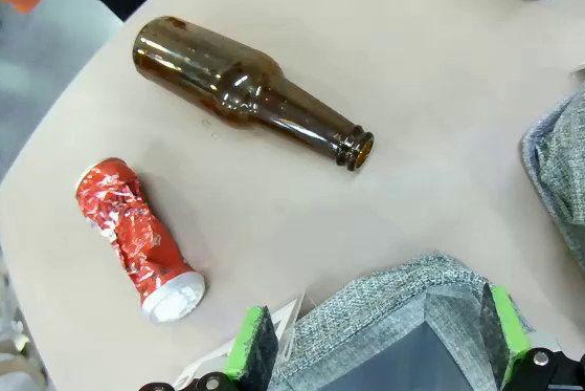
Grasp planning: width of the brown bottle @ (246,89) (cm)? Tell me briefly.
Best guess: 4.7 cm.

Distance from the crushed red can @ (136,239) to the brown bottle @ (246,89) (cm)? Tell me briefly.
I get 12.6 cm.

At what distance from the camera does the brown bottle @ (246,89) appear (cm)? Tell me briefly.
I'd estimate 22.1 cm.

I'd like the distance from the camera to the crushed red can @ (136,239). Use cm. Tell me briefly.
I'd say 24.5 cm.

